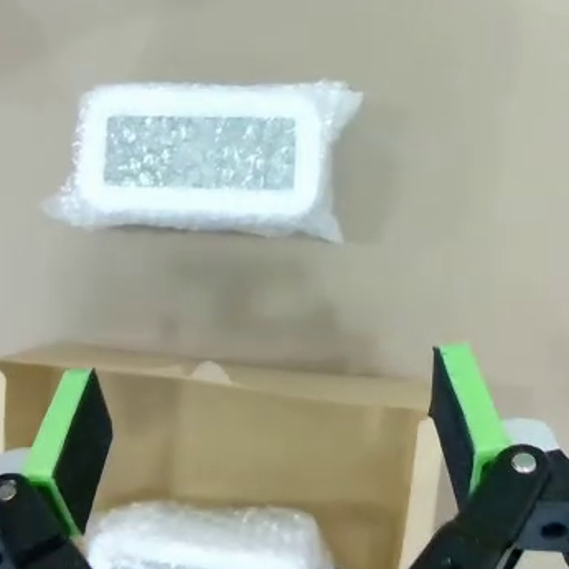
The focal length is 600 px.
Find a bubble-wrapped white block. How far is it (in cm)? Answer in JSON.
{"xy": [180, 155], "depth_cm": 33.1}
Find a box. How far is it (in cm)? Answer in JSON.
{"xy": [333, 447], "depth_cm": 36.1}
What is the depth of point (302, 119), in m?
0.330
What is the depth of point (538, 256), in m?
0.366
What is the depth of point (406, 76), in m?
0.383
